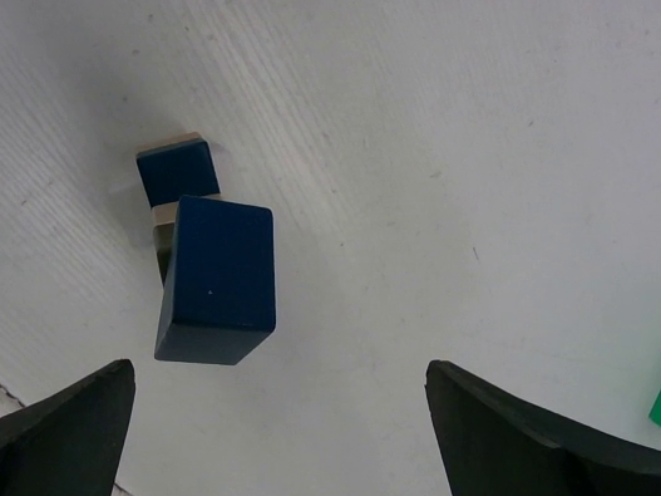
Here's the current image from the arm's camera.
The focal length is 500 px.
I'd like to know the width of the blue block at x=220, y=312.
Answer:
3.0 cm.
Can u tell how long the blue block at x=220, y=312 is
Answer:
5.2 cm.
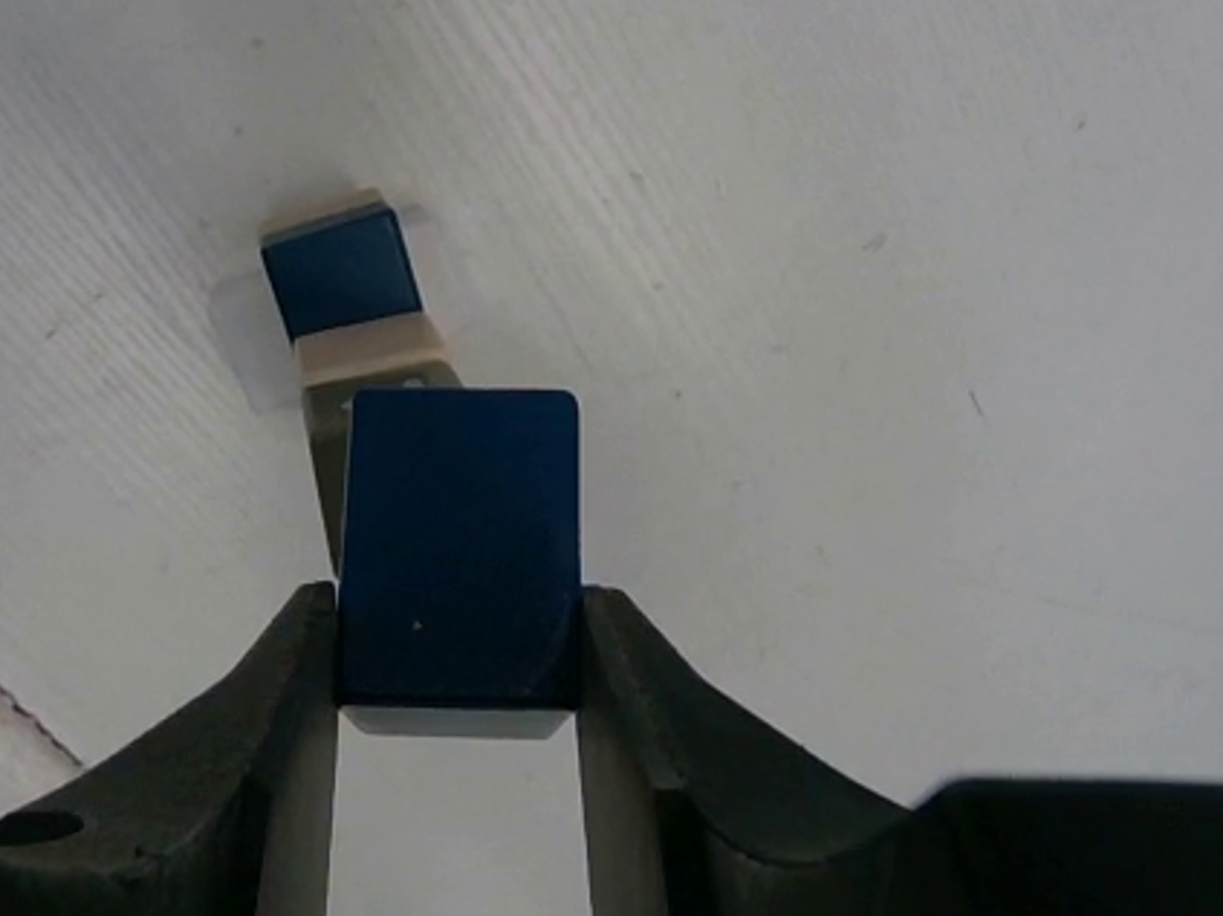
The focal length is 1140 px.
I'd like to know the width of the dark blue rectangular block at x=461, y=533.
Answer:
2.9 cm.
